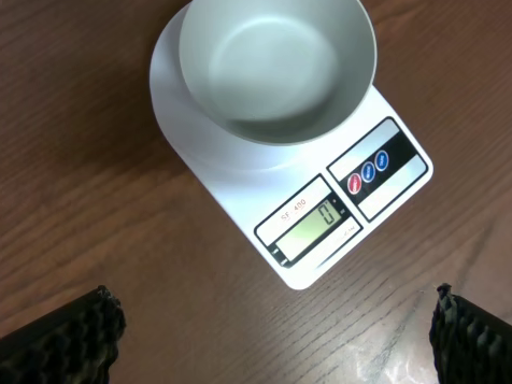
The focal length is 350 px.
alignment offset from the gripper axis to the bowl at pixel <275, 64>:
left by 0.3 cm, up by 4.3 cm
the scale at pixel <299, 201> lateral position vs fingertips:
right by 1.5 cm
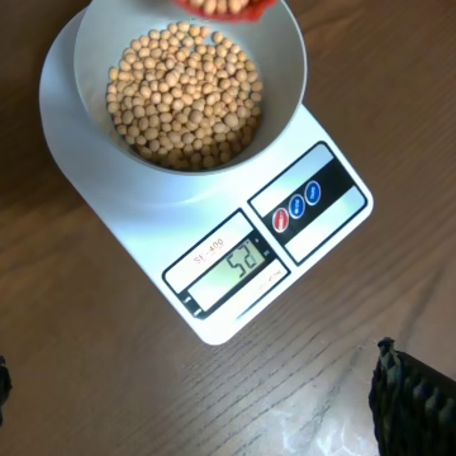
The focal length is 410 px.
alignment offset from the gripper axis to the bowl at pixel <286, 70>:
right by 5.2 cm, up by 5.1 cm
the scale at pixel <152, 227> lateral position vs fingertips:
left by 2.5 cm
